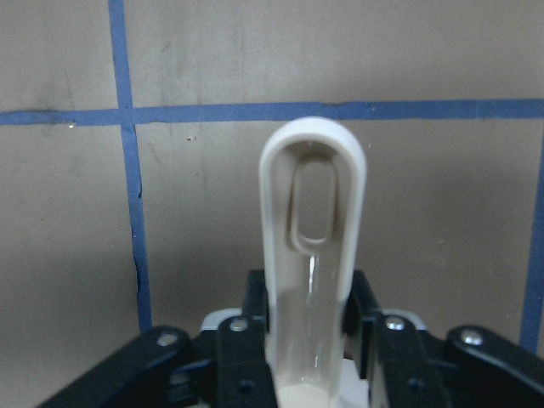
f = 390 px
Prompt: Please report the distance between the lens and pixel 206,205. Answer in a sentence.
Response: The depth is 0.242 m.

Prompt: How far away from the viewer does pixel 372,266 sit? Answer in a sentence.
Response: It's roughly 0.225 m from the lens.

Prompt: Is pixel 495,314 nearer the camera than pixel 421,338, or is it the reverse? Answer in a sentence.
Response: Pixel 421,338 is in front.

Prompt: Please compute the straight-line distance between pixel 421,338 and pixel 320,386. Tell me briefly.
Response: About 0.073 m.

Prompt: Say how much deeper pixel 320,386 sits than pixel 287,172. Tell me briefly.
Response: by 0.032 m

Prompt: How far is pixel 169,208 from where the picture was taken? Tell me briefly.
Response: Around 0.248 m.

Prompt: What's the 3D distance pixel 287,172 to pixel 495,314? Tell me briefly.
Response: About 0.163 m.

Prompt: Pixel 372,266 and pixel 206,205: distance? Tell me briefly.
Response: Roughly 0.105 m in a straight line.

